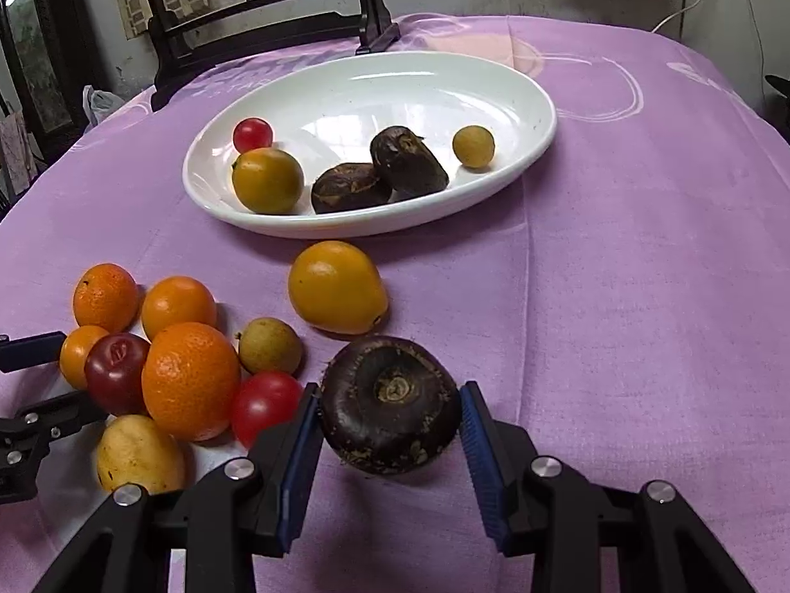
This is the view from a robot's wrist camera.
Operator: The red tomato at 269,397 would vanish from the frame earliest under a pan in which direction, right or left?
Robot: right
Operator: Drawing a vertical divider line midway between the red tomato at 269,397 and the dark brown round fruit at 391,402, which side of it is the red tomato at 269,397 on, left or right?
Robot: left
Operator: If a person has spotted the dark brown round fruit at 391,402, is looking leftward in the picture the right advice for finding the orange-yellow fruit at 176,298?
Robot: yes
